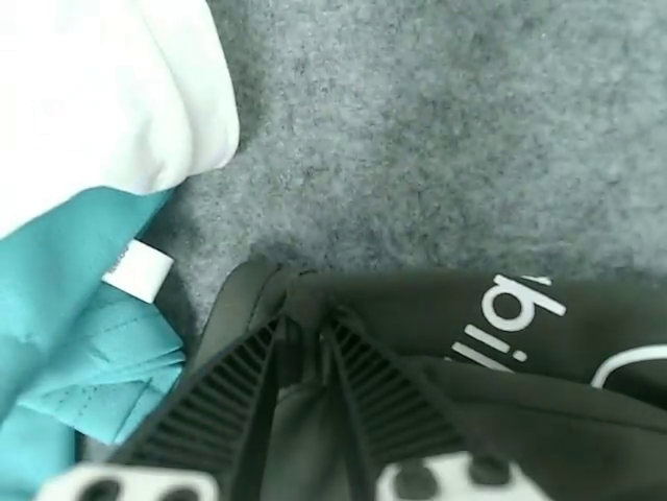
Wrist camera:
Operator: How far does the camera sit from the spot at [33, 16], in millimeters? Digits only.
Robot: 104
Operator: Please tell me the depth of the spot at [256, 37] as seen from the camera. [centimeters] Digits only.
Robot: 15.2
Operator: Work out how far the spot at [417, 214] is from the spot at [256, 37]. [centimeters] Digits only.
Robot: 7.7
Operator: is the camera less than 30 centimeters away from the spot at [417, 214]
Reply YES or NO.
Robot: YES
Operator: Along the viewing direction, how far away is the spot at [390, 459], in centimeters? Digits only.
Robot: 8.1
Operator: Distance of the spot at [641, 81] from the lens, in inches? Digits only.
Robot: 5.5
